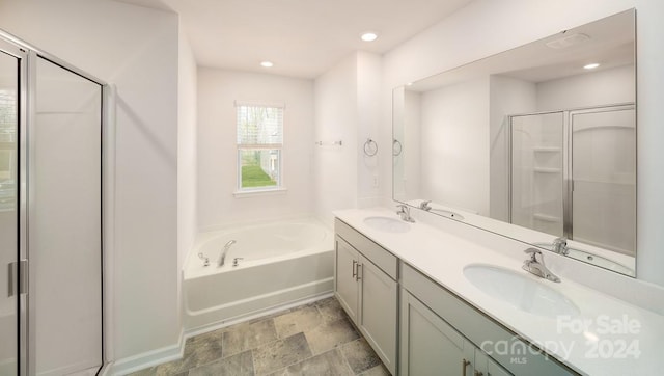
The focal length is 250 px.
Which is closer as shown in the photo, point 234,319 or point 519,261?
point 519,261

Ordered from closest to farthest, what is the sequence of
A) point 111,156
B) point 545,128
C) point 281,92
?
1. point 545,128
2. point 111,156
3. point 281,92

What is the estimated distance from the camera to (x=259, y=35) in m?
2.30

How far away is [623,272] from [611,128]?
0.63 metres

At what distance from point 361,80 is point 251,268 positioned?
2146mm

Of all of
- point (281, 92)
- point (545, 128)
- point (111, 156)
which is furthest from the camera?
point (281, 92)

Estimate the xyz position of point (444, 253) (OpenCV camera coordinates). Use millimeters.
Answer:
(688, 403, 1551)

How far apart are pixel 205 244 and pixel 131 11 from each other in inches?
86.6

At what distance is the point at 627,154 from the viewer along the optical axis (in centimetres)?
108

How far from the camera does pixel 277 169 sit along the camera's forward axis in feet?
12.3

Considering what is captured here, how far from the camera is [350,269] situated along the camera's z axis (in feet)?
7.16

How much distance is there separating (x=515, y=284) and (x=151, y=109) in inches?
99.8

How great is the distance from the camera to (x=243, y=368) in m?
1.78

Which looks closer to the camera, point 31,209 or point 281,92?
point 31,209

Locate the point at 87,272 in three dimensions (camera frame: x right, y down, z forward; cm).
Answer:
(-160, 55, 166)

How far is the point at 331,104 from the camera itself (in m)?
3.16

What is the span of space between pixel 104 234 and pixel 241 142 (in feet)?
6.55

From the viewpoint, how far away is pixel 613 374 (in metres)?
0.72

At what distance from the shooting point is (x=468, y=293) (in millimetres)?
1111

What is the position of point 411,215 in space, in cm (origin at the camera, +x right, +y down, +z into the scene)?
(73, 25, 235)

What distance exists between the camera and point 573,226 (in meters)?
1.27

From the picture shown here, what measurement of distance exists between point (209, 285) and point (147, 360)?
613 millimetres

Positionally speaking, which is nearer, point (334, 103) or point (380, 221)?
point (380, 221)
